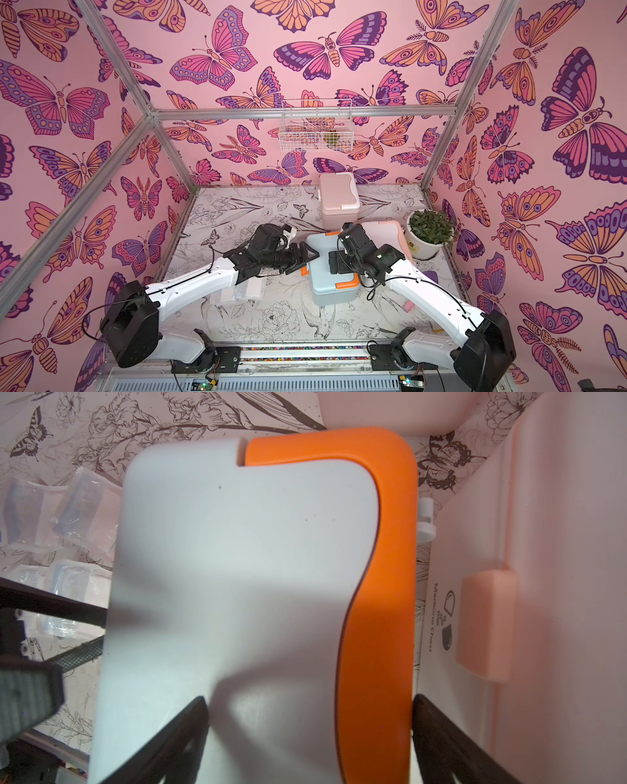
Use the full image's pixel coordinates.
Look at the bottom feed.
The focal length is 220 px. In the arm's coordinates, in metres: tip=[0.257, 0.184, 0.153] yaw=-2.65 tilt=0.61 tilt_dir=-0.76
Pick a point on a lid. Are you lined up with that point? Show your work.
Lid: pixel (237, 561)
Where the gripper would land, going straight down: (308, 709)
Offset right in the image ≈ -0.031 m
Offset up in the image ≈ 0.059 m
Image right, in the arm's axes = (cos(yaw), sin(yaw)) = (cos(-2.65), sin(-2.65)) = (-0.882, -0.472)
Image up, in the arm's axes = (-sin(yaw), cos(yaw)) = (0.472, -0.882)
Move = offset right × image right + offset up × image up = -0.031 × (-0.882, -0.472) + 0.059 × (0.472, -0.882) = (0.055, -0.037) m
Goal = tip + move = (0.257, 0.184) + (0.055, -0.037) = (0.312, 0.147) m
Length of the move = √(0.055² + (-0.037)²) = 0.066 m
Lined up (within 0.02 m)? 0.066 ≥ 0.02, so no
